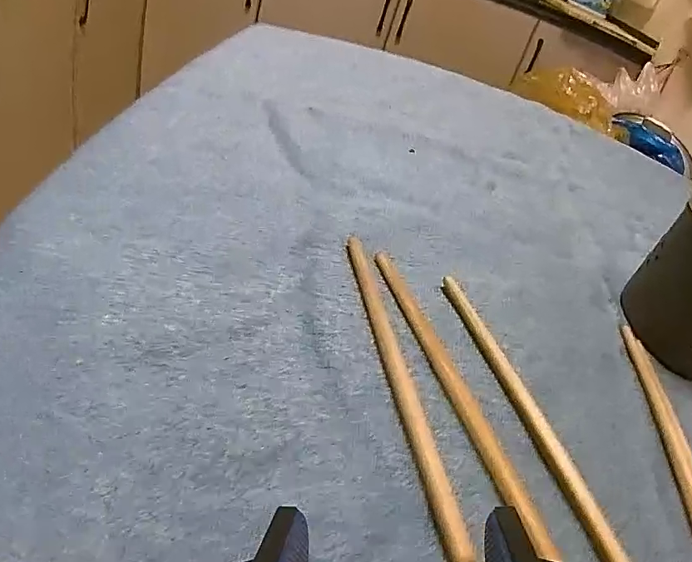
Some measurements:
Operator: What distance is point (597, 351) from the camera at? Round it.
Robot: The camera is 0.22 m from point (597, 351).
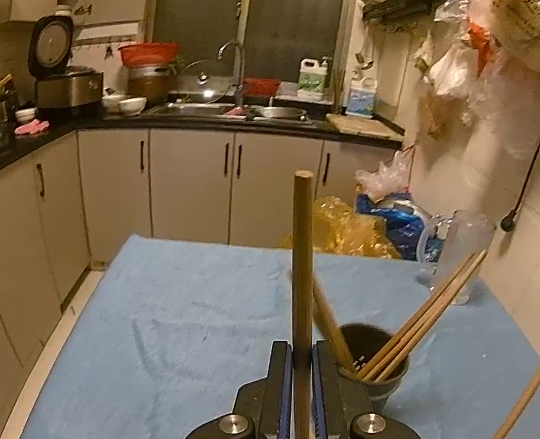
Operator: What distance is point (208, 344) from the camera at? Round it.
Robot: The camera is 0.44 m from point (208, 344).
